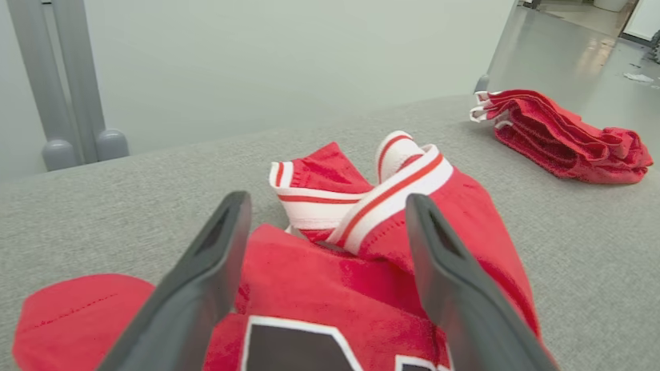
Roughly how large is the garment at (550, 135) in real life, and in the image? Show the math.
Actual size ≈ 18.9 cm
Endpoints: (478, 105), (644, 174)
Apparent size = √((644 − 478)² + (174 − 105)²) = 180 px
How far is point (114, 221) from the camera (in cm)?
24.4
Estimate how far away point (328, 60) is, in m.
0.751
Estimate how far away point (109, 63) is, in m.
0.532
